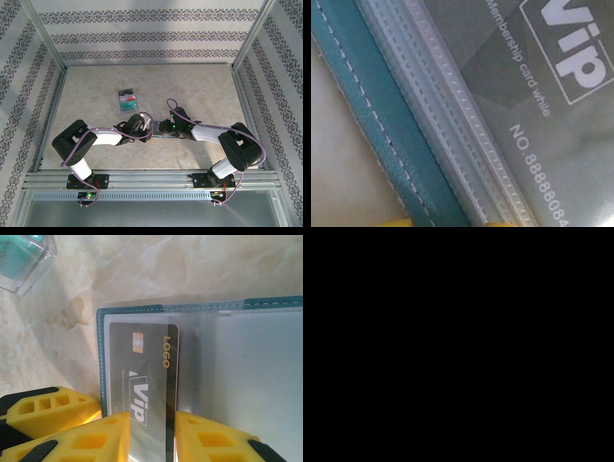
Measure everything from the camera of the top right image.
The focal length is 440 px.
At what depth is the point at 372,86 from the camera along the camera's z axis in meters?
0.092

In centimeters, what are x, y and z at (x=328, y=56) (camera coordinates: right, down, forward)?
(-2.9, -1.2, 9.1)

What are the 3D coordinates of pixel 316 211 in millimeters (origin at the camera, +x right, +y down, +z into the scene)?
(-31, 21, 92)

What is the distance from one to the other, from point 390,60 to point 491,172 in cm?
3.2

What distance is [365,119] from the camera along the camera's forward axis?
9.2 centimetres

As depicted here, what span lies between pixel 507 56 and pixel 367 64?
0.031m

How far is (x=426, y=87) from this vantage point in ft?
0.303

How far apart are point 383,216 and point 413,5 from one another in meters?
0.046

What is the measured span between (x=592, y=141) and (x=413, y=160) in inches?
1.61

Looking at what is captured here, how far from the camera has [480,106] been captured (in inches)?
3.71

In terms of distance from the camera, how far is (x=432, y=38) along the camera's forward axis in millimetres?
92

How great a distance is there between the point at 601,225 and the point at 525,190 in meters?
0.021

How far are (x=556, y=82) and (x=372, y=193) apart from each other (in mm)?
48

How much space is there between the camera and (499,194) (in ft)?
0.311

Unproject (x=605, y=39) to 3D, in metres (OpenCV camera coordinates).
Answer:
(0.034, -0.018, 0.104)

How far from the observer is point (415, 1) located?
91 mm

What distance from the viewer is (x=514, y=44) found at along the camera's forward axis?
0.097 m

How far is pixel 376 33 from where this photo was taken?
0.302 feet
